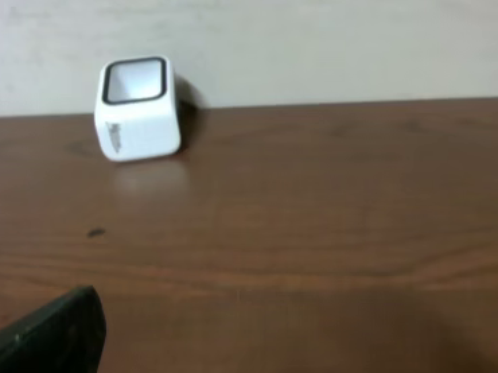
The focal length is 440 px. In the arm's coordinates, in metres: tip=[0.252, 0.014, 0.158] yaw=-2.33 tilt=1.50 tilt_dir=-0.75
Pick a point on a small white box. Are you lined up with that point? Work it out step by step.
Small white box: pixel (135, 107)
Where the gripper would land if lowered vertically: below the image
Gap right in the image ≈ -0.205 m
Gap up in the image ≈ 0.371 m
Image right, in the arm's axes = (cos(yaw), sin(yaw)) = (cos(-2.33), sin(-2.33)) = (-0.688, -0.725)
Image up, in the arm's axes = (-sin(yaw), cos(yaw)) = (0.725, -0.688)
Move = gap right * image right + gap up * image up = -0.205 * (-0.688, -0.725) + 0.371 * (0.725, -0.688) = (0.410, -0.107) m
Goal = tip + move = (0.252, 0.014) + (0.410, -0.107) = (0.662, -0.093) m
Length of the move = sqrt(0.410^2 + (-0.107)^2) = 0.424 m
Lined up (within 0.02 m)? 0.424 >= 0.02, so no
